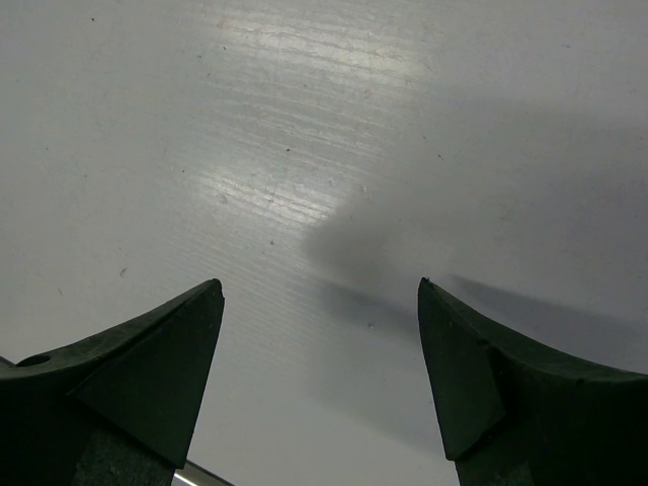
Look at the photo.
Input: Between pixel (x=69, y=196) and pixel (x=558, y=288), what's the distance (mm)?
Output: 255
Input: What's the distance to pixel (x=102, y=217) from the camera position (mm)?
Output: 223
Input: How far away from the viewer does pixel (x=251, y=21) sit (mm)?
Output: 168
